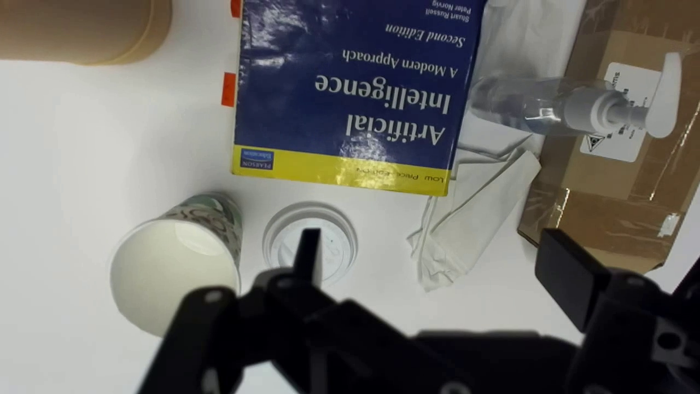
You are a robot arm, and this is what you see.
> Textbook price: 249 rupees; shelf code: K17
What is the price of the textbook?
249 rupees
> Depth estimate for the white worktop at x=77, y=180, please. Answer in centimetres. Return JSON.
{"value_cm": 34.8}
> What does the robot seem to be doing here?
Handling objects on a cluttered table
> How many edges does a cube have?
A cube has 12 edges.
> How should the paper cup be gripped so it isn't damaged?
Gently, without squeezing it
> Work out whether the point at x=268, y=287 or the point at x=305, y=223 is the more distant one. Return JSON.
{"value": "point at x=305, y=223"}
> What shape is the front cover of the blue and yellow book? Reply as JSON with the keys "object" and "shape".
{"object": "book", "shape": "rectangular"}
